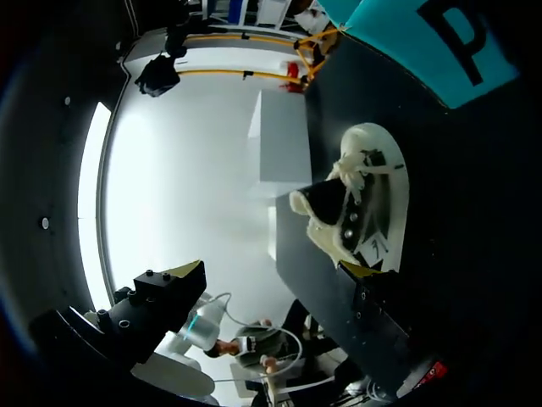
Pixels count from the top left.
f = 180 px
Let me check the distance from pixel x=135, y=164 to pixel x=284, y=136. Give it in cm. approximately 172.4cm
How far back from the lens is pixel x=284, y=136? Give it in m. approximately 0.463m
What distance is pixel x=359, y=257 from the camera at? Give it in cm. approximately 17.9cm
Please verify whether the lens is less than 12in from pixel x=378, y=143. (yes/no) yes
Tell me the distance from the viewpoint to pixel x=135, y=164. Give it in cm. approximately 142.1cm
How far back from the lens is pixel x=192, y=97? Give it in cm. approximately 157.9cm
